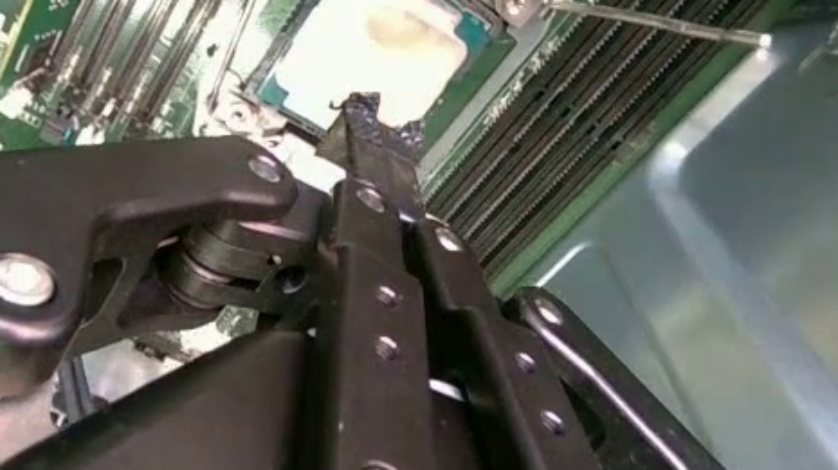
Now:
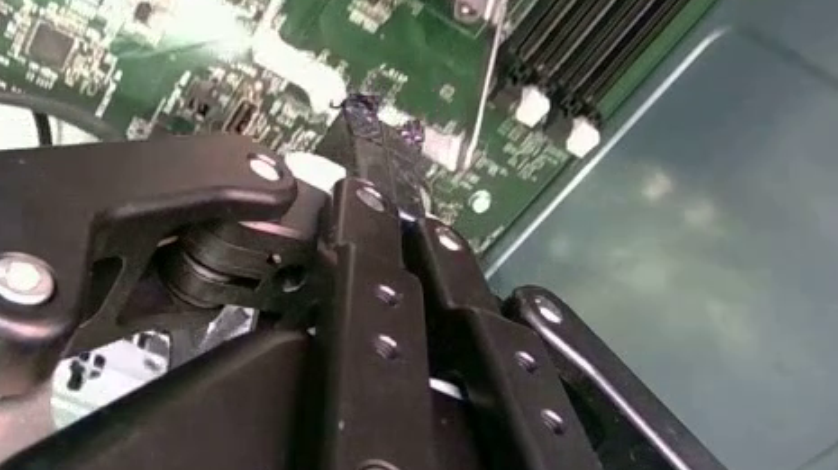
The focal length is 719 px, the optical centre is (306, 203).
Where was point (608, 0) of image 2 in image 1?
[484, 211]
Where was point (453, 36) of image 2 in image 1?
hidden
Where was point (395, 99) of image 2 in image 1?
hidden
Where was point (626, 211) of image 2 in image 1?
hidden
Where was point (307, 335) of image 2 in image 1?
on the gripper
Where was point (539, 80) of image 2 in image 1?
hidden
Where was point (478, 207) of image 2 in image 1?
hidden
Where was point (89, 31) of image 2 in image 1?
hidden
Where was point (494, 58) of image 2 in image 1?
hidden
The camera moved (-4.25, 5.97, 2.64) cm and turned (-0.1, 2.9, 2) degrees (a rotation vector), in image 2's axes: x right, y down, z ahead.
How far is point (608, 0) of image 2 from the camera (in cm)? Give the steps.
In image 1: (484, 211)
Lens distortion: small
Corrected for the turn = (484, 211) rotated by (0.1, -2.9, -2) degrees = (446, 204)
Parallax in y = 204 - 0 = 204 px
Pixels from centre = 204 - 203 = 1 px
Depth = (focal length * move down - pixels from centre * move ahead) / parallax = (719 * 5.97 - 1 * 2.64) / 204 = (4292.43 - 2.64) / 204 = 4289.79 / 204 = 21.0 cm
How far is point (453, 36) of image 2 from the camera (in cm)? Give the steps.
In image 1: hidden, so can't triangulate
Depth ~ 21.5 cm
